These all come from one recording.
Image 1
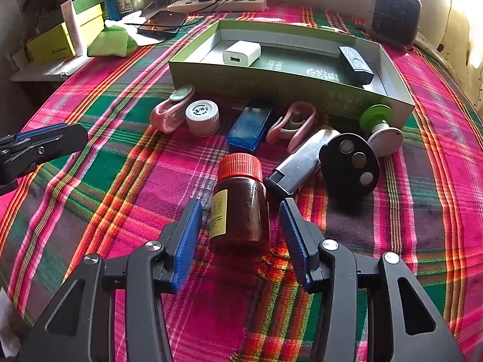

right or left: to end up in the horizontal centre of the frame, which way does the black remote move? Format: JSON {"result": "left"}
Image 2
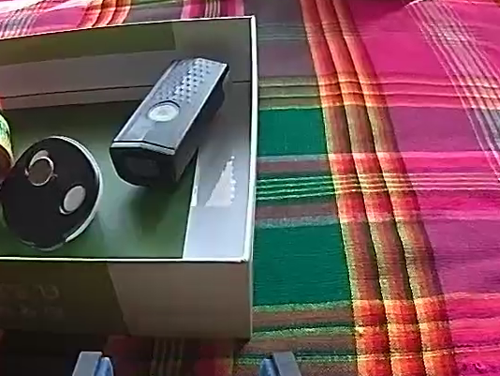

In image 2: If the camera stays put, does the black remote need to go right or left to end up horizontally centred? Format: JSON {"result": "right"}
